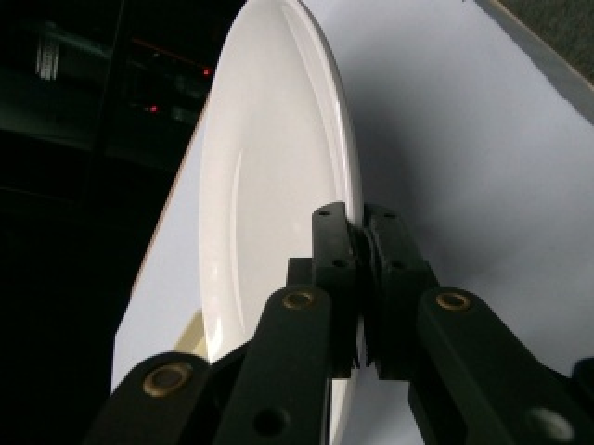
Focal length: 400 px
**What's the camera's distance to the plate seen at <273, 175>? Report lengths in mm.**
about 215 millimetres

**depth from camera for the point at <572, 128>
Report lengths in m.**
about 0.098 metres

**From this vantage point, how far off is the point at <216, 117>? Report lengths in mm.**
about 254 millimetres

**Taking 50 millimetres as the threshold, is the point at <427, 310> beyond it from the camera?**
yes

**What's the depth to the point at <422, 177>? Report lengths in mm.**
about 142 millimetres

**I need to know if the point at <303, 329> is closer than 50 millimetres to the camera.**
no

